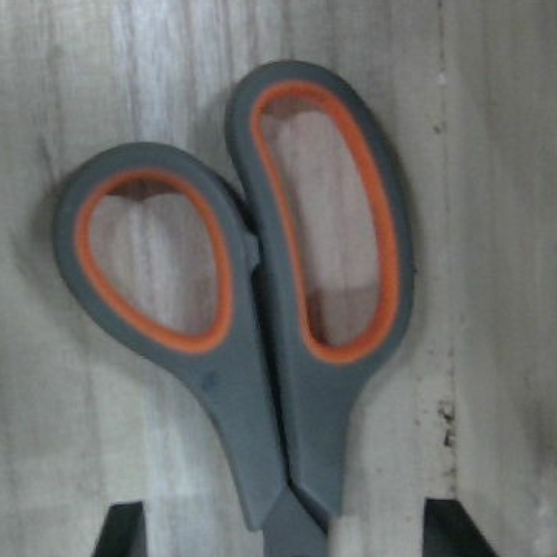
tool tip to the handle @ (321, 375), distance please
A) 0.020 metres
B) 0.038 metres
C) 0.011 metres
B

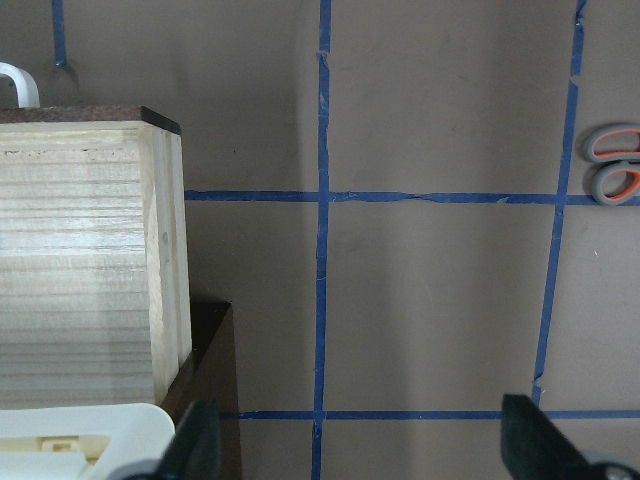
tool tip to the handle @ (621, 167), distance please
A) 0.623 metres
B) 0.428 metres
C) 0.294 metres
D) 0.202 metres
B

